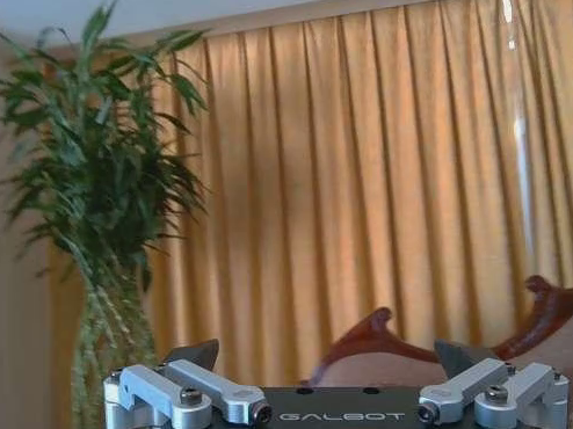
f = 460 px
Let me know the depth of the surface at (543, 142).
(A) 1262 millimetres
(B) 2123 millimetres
B
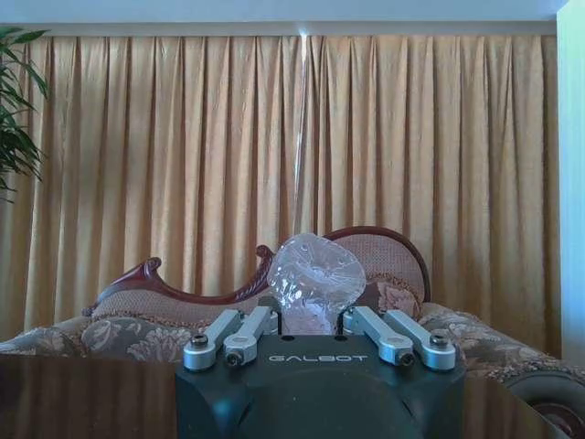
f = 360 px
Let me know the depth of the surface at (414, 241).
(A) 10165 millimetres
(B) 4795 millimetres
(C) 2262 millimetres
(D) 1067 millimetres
C
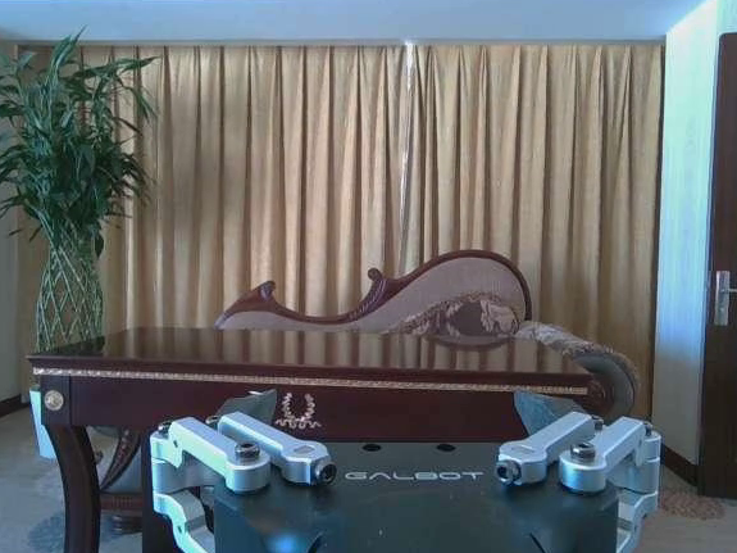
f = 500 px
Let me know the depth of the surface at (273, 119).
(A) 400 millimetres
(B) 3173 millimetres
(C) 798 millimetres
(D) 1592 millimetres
B
